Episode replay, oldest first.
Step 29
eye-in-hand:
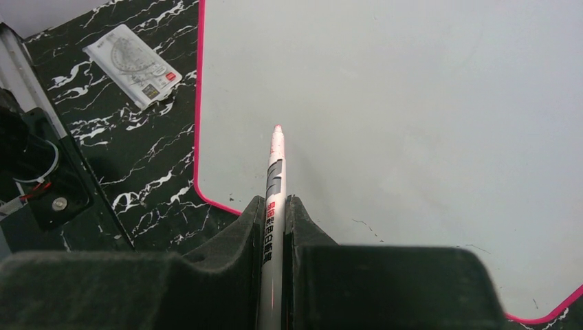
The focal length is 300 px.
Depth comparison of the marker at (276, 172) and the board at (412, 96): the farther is the board.
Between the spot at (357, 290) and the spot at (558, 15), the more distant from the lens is the spot at (558, 15).
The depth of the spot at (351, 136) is 286 millimeters.
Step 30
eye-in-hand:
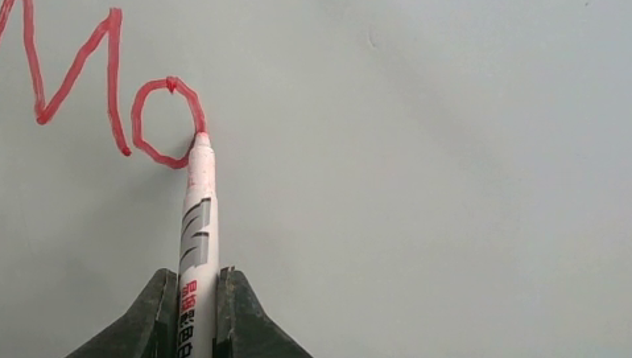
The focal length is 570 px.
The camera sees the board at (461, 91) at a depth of 196 millimeters.
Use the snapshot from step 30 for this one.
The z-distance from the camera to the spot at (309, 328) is 253 millimeters.
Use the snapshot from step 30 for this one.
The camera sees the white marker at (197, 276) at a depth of 135 millimeters.
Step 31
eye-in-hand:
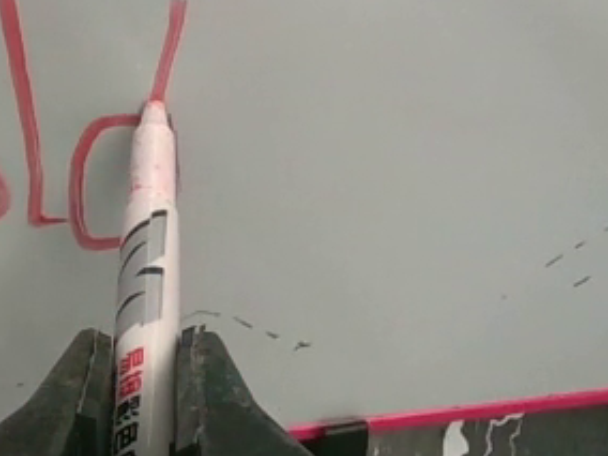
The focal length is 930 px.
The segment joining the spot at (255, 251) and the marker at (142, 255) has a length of 65 millimeters.
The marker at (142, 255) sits 151 millimeters from the camera.
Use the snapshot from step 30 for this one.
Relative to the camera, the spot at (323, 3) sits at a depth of 169 millimeters.
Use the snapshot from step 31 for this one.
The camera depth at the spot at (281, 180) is 201 millimeters.
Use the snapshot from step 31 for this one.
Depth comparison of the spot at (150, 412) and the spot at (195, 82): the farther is the spot at (195, 82).
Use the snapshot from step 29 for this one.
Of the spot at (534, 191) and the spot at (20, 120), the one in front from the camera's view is the spot at (534, 191).
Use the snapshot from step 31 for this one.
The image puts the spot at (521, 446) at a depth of 314 millimeters.
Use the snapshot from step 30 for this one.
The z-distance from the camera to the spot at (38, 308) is 216 millimeters.
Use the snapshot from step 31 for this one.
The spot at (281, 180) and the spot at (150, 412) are 86 millimeters apart.
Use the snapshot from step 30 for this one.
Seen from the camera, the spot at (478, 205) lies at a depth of 228 millimeters.
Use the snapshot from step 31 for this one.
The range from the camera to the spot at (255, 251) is 213 millimeters.
